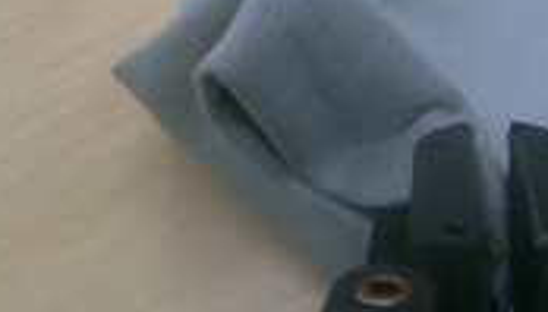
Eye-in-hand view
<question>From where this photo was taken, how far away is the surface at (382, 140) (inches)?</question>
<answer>I'd say 6.4 inches.</answer>
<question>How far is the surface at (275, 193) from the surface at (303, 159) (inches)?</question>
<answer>roughly 0.4 inches</answer>
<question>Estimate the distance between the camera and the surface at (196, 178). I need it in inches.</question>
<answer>I'd say 7.1 inches.</answer>
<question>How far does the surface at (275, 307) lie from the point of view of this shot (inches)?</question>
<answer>6.3 inches from the camera.</answer>
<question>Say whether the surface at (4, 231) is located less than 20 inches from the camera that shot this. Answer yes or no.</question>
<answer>yes</answer>
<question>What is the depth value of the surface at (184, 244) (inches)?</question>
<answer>The camera is 6.8 inches from the surface at (184, 244).</answer>
